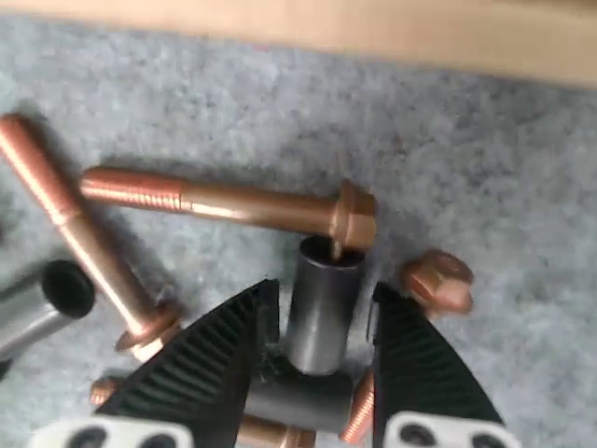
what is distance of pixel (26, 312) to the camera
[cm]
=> 11.2 centimeters
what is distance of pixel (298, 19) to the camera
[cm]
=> 8.8 centimeters
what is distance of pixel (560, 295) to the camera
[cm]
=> 12.5 centimeters
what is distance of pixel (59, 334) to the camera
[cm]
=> 13.3 centimeters
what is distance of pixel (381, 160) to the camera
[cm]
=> 11.0 centimeters
